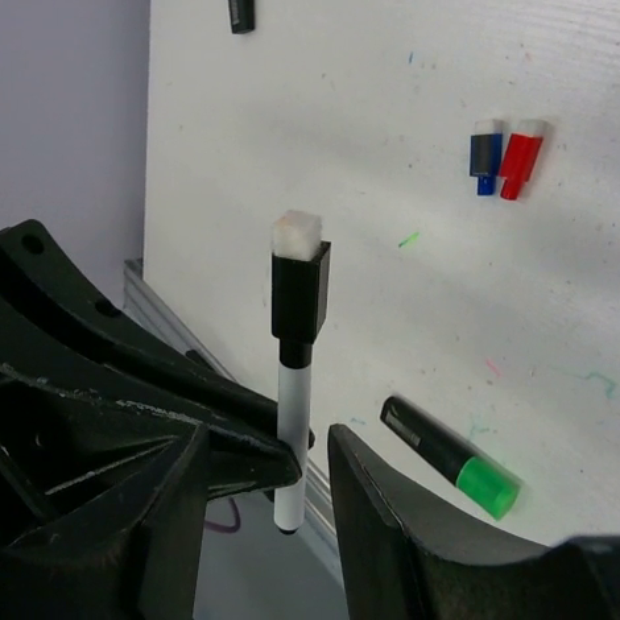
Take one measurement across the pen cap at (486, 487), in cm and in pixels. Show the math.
Actual size ~ 2.6 cm
Opposite edges: (475, 502), (500, 470)
Size in pixels = sqrt((500 - 475)**2 + (502 - 470)**2) = 41 px
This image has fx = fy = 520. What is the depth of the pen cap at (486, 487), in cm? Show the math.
Distance = focal length * actual size / size in pixels = 520 * 2.6 / 41 = 33.0 cm
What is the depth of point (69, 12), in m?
0.541
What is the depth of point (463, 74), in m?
0.285
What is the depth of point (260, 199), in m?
0.465
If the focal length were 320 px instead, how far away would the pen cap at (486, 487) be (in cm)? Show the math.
Distance = focal length * actual size / size in pixels = 320 * 2.6 / 41 = 20.3 cm
